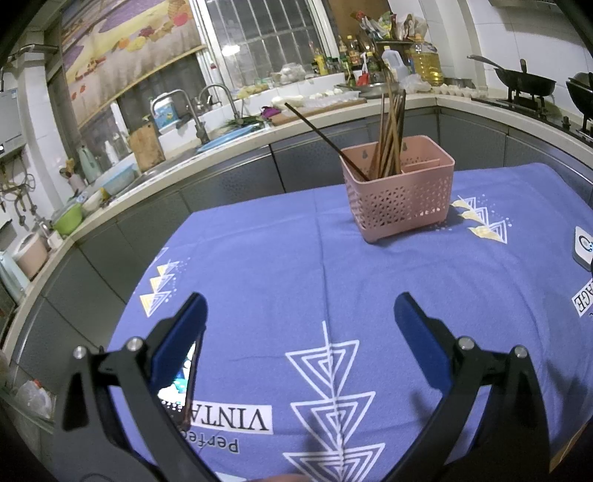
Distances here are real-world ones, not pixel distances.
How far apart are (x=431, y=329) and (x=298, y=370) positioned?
0.621 feet

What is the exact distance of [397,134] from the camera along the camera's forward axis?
0.297 m

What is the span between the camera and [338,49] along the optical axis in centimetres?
104.6

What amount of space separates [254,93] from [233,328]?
1232 millimetres

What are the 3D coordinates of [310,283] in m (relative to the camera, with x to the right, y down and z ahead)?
(0.013, 0.066, 0.306)

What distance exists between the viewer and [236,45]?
1.030 m

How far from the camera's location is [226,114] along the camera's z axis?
108.4 centimetres

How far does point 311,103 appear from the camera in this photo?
2.865 feet

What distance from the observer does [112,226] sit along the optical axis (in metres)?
0.763

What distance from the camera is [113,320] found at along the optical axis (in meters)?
1.009

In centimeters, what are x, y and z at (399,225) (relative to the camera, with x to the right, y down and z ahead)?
(14.8, -1.3, 32.0)

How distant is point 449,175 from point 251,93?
118.0 cm

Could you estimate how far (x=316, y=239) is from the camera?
37.1cm

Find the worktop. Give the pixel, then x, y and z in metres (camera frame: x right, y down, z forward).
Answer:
(297, 260), at (-0.005, 0.039, 0.346)

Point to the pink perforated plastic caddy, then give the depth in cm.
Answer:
[402, 202], 29.5 cm

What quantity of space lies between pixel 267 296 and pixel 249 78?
139.6 cm

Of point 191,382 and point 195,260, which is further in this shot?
point 195,260

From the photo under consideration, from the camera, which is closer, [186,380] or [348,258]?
[186,380]

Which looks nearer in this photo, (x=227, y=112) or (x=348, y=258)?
(x=348, y=258)
